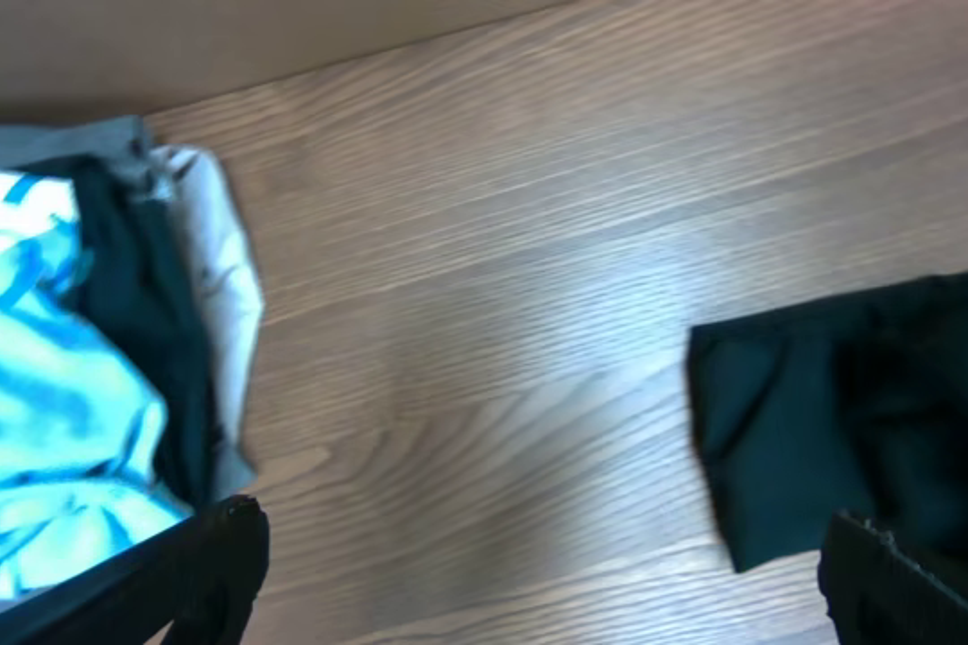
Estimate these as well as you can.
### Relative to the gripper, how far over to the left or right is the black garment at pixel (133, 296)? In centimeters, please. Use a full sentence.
With respect to the gripper tips, the lateral displacement of the black garment at pixel (133, 296) is 21.2cm left.

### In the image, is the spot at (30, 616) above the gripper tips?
No.

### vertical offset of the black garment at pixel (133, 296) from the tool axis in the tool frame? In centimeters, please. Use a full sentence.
The gripper's vertical error to the black garment at pixel (133, 296), expressed in its own frame, is 4.6cm down.

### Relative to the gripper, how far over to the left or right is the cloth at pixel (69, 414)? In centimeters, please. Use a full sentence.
With respect to the gripper tips, the lateral displacement of the cloth at pixel (69, 414) is 21.0cm left.

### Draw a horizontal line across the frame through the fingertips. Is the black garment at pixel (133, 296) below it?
No.

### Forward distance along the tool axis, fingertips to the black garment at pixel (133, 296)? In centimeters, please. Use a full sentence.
The remaining forward travel before the fingers are even with the black garment at pixel (133, 296) is 20.1cm.

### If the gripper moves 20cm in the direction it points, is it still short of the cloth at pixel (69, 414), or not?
no

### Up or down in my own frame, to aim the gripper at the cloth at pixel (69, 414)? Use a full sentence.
In the gripper frame, pointing straight at the cloth at pixel (69, 414) requires the gripper to move down.

